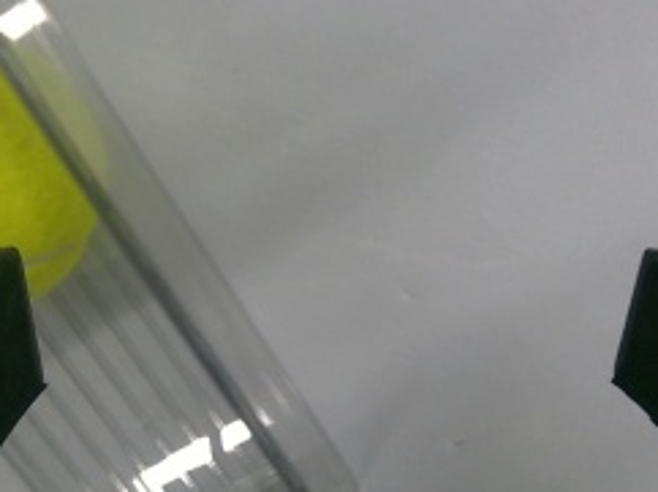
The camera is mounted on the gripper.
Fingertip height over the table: 8 centimeters
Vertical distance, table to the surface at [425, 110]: 0 centimeters
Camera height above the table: 18 centimeters
